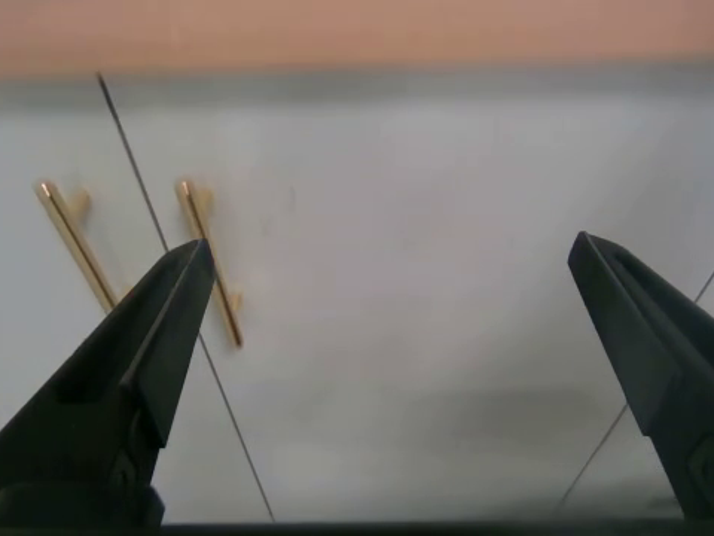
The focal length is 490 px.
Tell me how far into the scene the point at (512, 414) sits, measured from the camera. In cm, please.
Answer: around 47.4 cm
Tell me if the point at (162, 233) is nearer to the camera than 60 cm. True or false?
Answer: true
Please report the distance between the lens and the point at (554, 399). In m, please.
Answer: around 0.453 m
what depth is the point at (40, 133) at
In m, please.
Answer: around 0.251 m
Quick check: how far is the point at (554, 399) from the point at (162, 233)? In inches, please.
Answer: around 14.6 in
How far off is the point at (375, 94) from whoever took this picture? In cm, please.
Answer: around 23.8 cm
